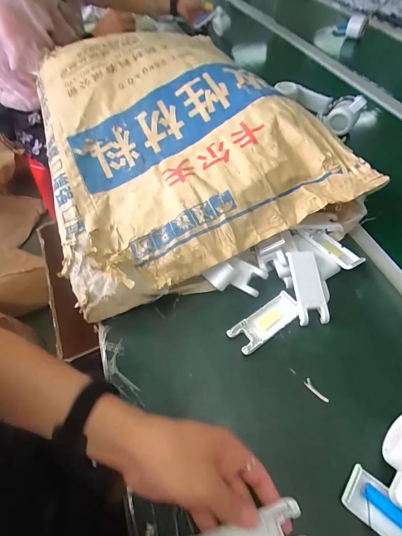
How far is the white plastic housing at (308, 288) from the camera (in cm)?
41.7
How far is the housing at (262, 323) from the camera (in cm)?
40.5
